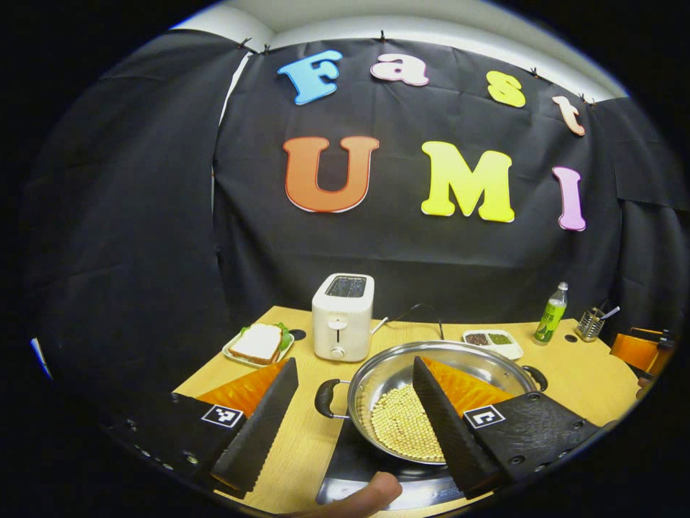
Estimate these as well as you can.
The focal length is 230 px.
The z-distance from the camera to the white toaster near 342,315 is 392mm.
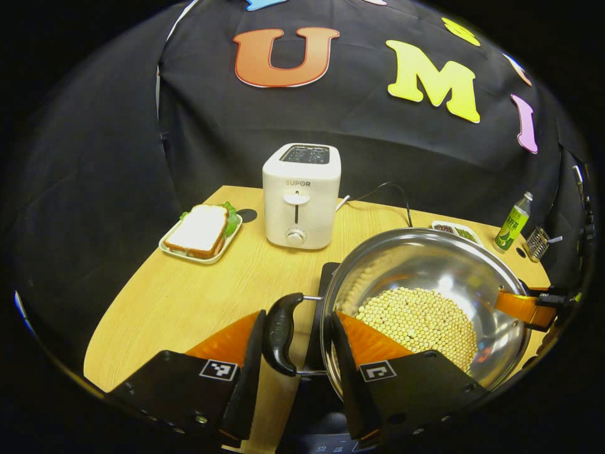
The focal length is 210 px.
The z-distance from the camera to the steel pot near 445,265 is 204mm.
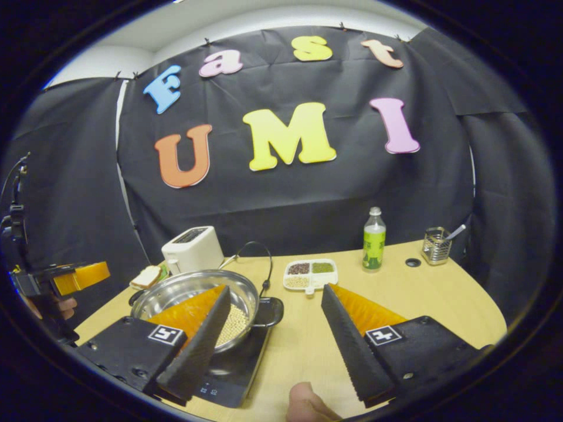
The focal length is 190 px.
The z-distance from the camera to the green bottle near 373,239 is 473mm.
